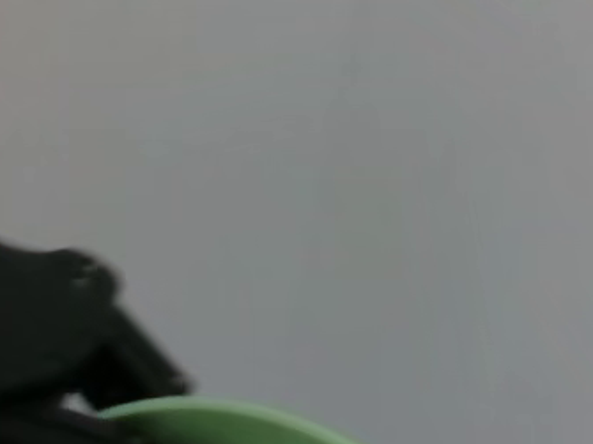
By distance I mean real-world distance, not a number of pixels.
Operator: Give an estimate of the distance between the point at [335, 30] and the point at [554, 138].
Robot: about 152 millimeters
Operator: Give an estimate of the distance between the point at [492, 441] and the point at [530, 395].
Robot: about 30 millimeters
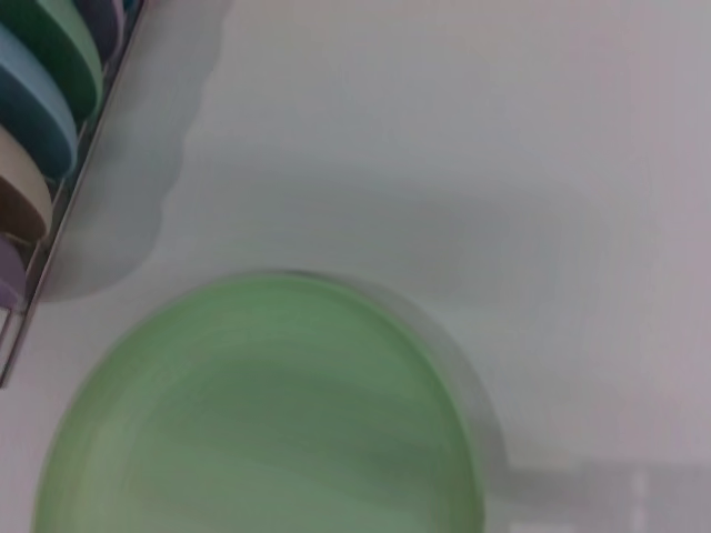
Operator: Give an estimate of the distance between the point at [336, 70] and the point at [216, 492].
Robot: about 215 millimeters
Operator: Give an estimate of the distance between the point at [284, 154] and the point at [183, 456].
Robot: about 154 millimeters
